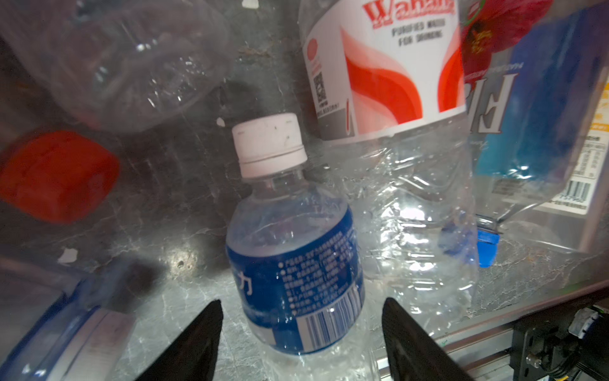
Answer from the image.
If the arm carries something sideways from the small blue-labelled bottle near <293, 264> to the red-and-white labelled bottle near <385, 72>, which direction does it move across the picture, right or left? -> right
Suppose the small blue-labelled bottle near <293, 264> is dragged straight away from the red-and-white labelled bottle near <385, 72>. Which way does it move in the camera's view, right or left? -> left
